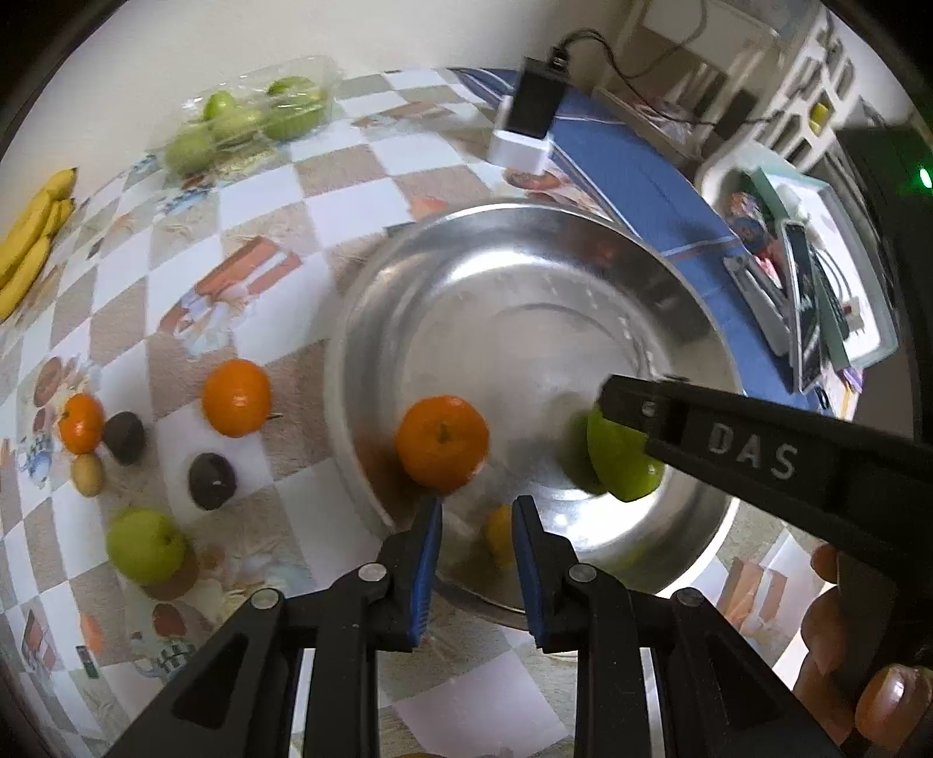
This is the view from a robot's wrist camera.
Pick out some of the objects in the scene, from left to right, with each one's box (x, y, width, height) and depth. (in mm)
- metal bowl: [325, 201, 416, 427]; 202 mm
- small yellow fruit: [483, 504, 32, 65]; 149 mm
- green apple: [587, 403, 78, 99]; 153 mm

